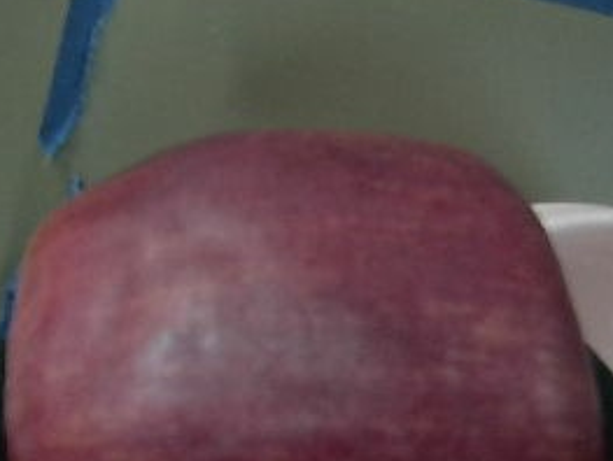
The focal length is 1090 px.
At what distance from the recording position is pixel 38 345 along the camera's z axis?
139 millimetres

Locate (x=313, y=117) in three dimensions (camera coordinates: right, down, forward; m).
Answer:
(0.002, -0.026, 0.252)

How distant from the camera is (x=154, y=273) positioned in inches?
5.32

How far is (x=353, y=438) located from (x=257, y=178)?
36 millimetres

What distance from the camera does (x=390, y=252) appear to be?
0.435 feet

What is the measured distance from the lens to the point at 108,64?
0.237 meters

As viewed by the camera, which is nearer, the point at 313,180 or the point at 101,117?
the point at 313,180

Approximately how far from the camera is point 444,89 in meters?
0.258

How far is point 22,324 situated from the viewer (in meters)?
0.145

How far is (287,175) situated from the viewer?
0.141 meters

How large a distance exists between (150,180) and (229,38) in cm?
10.0

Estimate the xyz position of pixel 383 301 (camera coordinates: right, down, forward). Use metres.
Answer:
(0.009, 0.008, 0.130)

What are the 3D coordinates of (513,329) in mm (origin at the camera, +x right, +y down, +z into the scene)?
(24, 11, 133)

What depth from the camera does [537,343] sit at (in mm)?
133

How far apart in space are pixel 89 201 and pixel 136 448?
0.042 meters

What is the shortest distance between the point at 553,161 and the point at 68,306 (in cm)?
16.2

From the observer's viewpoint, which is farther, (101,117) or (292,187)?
(101,117)

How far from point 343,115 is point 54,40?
69 millimetres

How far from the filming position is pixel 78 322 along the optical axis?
5.34 inches

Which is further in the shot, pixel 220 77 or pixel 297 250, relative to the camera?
pixel 220 77

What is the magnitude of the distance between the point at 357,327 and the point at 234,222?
21 mm
